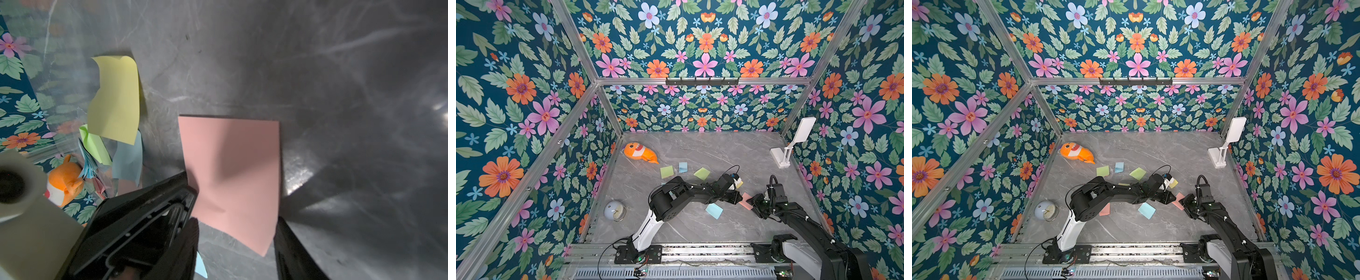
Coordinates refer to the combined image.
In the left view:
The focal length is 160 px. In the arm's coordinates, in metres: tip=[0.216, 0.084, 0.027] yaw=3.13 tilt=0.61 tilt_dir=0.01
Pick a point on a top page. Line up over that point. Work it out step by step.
Top page: at (230, 154)
Spot straight below the gripper: (245, 206)
Offset right in the picture ≈ -0.014 m
Offset up in the picture ≈ 0.033 m
Picture right, in the arm's axes = (cos(yaw), sin(yaw)) = (cos(3.13), sin(3.13)) = (-1.000, 0.012)
Picture up, in the arm's axes = (-sin(yaw), cos(yaw)) = (-0.012, -1.000)
Move = offset right · picture right + offset up · picture up = -0.014 · (-1.000, 0.012) + 0.033 · (-0.012, -1.000) = (0.014, -0.033) m
Goal = tip + move = (0.216, 0.084) + (0.014, -0.033) = (0.230, 0.051) m
Distance to move = √(0.014² + (-0.033)²) = 0.036 m
Already lined up (within 0.02 m)? 0.036 ≥ 0.02, so no
